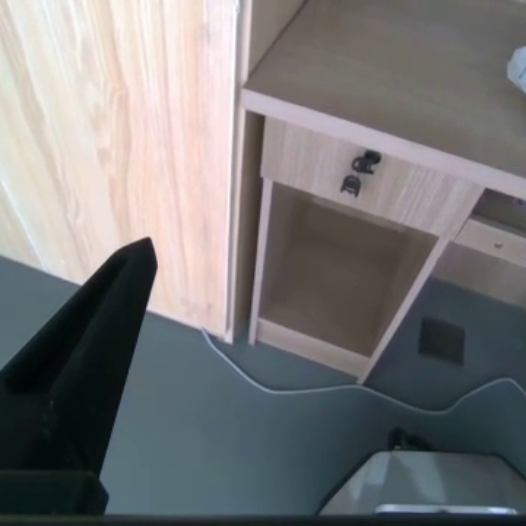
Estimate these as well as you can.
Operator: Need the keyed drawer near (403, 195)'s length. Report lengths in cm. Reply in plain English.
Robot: The true length of the keyed drawer near (403, 195), not its pixel size, is 26.1 cm.
